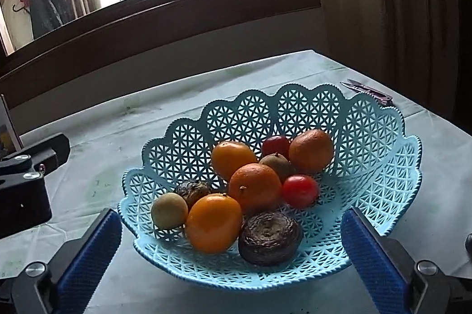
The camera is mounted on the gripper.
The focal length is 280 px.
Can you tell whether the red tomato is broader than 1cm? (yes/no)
yes
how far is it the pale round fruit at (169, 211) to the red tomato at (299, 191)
roughly 9.2cm
